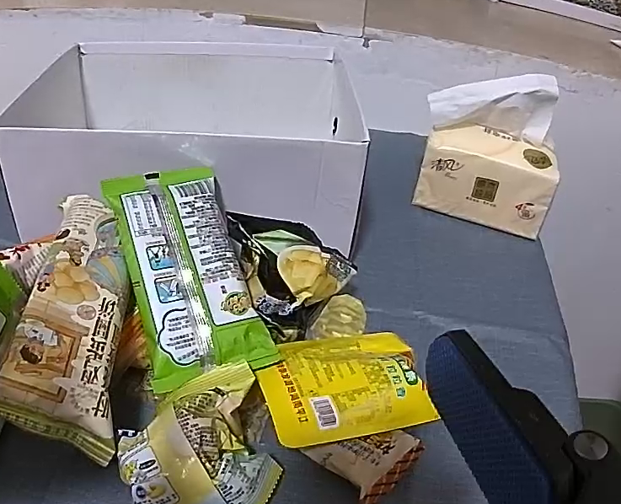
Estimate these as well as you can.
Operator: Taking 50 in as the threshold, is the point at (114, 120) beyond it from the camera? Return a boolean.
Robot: false
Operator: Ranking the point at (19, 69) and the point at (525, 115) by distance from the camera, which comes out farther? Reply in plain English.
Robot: Farther: the point at (19, 69)
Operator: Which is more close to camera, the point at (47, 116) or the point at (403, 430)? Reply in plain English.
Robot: The nearer one is the point at (403, 430).
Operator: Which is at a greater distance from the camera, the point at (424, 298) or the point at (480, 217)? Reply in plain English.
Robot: The point at (480, 217) is further away.
